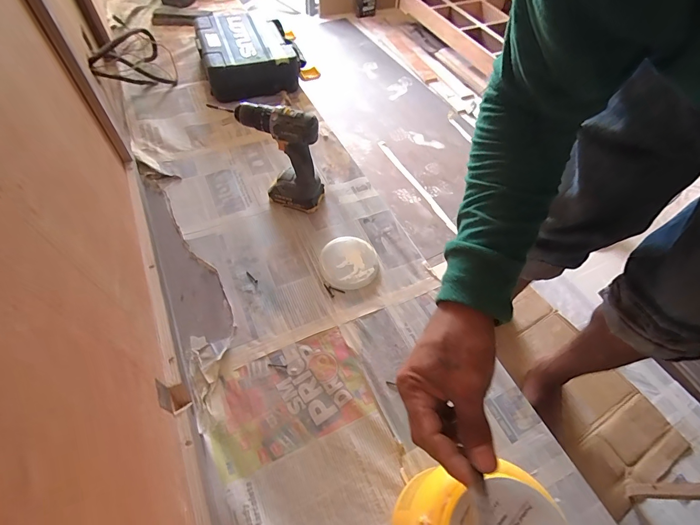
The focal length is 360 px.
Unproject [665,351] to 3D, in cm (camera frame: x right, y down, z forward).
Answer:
(49.1, 13.9, 55.7)

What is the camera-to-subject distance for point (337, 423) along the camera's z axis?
56.0cm

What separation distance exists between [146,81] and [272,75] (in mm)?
364

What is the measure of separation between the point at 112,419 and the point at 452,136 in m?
2.15

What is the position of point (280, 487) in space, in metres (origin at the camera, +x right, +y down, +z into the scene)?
(-0.098, 0.320, 0.507)

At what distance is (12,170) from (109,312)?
0.18 m

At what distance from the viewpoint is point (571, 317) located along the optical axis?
985mm

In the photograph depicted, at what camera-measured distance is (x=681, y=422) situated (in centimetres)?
83.3

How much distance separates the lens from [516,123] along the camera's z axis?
0.33 m

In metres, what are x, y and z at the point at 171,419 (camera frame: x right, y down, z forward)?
(-0.252, 0.222, 0.503)

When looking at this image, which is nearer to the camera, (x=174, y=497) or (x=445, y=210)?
(x=174, y=497)

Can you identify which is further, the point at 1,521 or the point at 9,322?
the point at 9,322

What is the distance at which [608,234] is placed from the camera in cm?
53.5

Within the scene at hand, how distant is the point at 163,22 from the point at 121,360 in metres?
1.28

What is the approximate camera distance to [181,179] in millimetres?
831

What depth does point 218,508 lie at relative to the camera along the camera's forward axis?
1.591ft

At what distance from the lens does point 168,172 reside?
0.84 m

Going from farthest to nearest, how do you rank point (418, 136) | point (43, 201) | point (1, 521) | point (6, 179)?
point (418, 136) → point (43, 201) → point (6, 179) → point (1, 521)

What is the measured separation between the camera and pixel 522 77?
29.7 centimetres

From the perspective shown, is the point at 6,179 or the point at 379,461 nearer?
the point at 6,179

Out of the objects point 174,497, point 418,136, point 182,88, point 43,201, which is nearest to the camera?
point 43,201

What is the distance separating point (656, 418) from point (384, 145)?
1.65m

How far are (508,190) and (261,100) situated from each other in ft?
2.92
